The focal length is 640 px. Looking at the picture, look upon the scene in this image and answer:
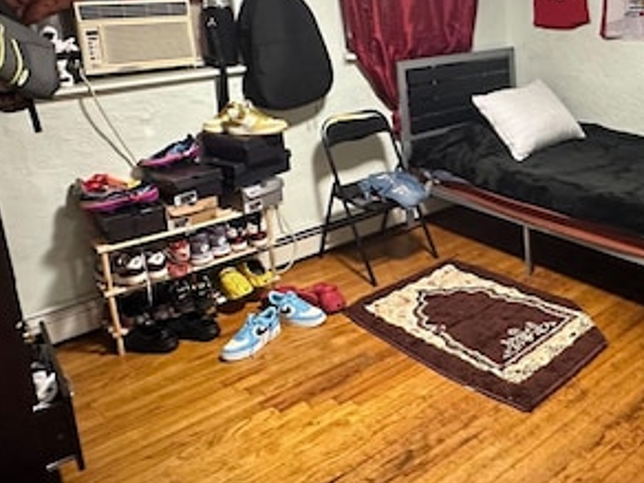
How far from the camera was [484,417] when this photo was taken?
91.1 inches

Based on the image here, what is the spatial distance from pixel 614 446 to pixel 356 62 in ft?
7.89

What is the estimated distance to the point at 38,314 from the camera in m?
3.18

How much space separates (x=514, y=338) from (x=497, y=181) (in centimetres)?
88

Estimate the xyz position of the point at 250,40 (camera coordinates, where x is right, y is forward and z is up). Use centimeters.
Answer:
(-34, 319, 100)

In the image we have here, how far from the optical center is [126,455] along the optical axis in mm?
2470

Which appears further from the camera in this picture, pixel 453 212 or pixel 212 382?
pixel 453 212

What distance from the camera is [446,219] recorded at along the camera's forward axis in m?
4.11

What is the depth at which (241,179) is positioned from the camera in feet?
10.1

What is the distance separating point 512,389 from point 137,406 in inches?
55.0

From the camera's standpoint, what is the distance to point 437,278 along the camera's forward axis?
10.8 feet

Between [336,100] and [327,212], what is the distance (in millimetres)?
645

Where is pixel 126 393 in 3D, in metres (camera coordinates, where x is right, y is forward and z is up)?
(-0.71, 2.82, -0.55)

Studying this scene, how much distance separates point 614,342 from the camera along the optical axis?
8.45 ft

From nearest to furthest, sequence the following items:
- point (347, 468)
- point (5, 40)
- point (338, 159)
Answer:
point (347, 468) < point (5, 40) < point (338, 159)

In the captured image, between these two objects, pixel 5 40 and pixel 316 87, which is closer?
pixel 5 40

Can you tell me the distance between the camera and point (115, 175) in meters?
3.20

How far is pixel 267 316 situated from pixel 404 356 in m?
0.68

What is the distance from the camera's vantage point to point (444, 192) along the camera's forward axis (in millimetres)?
3625

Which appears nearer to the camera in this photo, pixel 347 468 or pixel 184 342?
pixel 347 468

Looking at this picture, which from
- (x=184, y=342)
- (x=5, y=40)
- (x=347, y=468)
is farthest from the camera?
(x=184, y=342)

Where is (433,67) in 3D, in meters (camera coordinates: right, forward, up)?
(0.68, 3.73, 1.06)

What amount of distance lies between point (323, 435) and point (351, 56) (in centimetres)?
207
